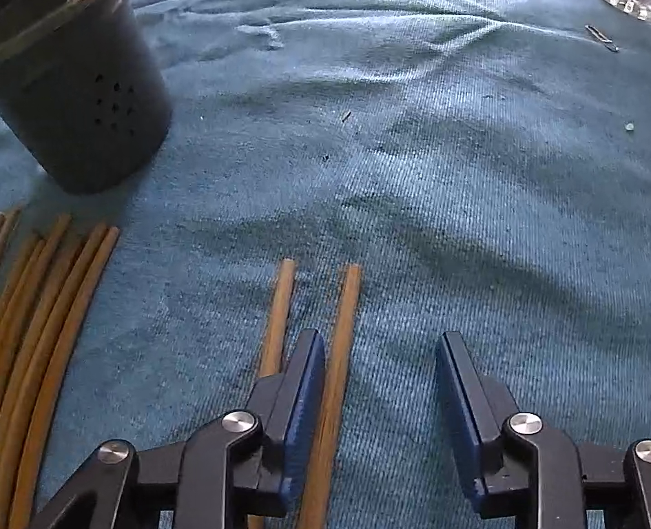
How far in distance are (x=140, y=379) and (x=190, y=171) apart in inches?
3.53

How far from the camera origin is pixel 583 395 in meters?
0.112

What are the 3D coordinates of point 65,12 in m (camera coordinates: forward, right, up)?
(0.104, -0.092, 0.081)

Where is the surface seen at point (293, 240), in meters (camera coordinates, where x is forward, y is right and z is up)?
(0.152, -0.012, 0.008)

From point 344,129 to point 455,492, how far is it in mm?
144

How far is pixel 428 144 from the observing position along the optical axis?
16.3cm

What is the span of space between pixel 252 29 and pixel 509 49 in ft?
0.482

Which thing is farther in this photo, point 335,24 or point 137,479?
point 335,24

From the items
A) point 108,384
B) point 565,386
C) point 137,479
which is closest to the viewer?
point 137,479

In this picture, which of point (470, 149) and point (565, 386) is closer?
point (565, 386)

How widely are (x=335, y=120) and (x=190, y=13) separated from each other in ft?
0.530

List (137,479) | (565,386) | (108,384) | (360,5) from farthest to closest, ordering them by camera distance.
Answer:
(360,5)
(108,384)
(565,386)
(137,479)

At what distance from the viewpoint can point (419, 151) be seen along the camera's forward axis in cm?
16.2

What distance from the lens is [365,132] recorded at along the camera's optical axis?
0.171 m

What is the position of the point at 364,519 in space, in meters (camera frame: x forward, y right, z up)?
(0.107, 0.009, -0.075)

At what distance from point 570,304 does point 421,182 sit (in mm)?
71

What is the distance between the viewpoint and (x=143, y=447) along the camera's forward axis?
0.410 ft

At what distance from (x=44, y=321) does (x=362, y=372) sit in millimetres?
130

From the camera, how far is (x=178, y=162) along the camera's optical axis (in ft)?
0.587

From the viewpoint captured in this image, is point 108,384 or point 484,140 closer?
point 108,384

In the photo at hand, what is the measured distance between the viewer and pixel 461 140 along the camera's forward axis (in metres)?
0.162

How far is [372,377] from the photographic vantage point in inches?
4.98

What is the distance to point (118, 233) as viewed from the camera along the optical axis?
16.5cm
